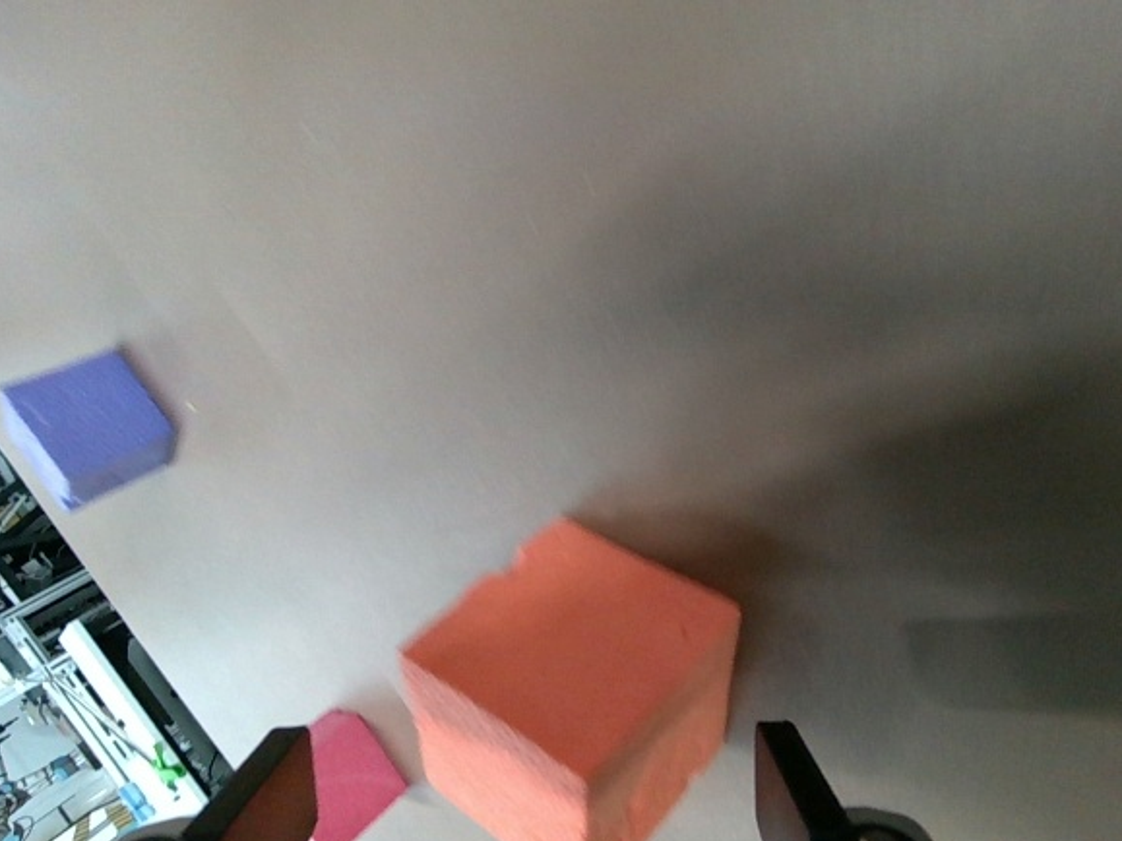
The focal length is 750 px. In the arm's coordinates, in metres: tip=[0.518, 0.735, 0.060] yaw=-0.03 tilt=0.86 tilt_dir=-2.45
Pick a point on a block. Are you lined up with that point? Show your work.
Block: at (566, 688)
Going straight down, the gripper lands at: (536, 741)
Offset right in the picture ~ -0.001 m
Offset up in the picture ~ 0.004 m
Picture right, in the arm's axes = (cos(yaw), sin(yaw)) = (cos(-0.03), sin(-0.03)) = (1.000, -0.030)
Picture up, in the arm's axes = (-sin(yaw), cos(yaw)) = (0.030, 1.000)
Move = offset right * picture right + offset up * picture up = -0.001 * (1.000, -0.030) + 0.004 * (0.030, 1.000) = (-0.001, 0.004) m
New position = tip + move = (0.518, 0.735) + (-0.001, 0.004) = (0.517, 0.739) m
Length of the move = sqrt((-0.001)**2 + 0.004**2) = 0.004 m
Lined up (within 0.02 m)? 0.004 < 0.02, so yes
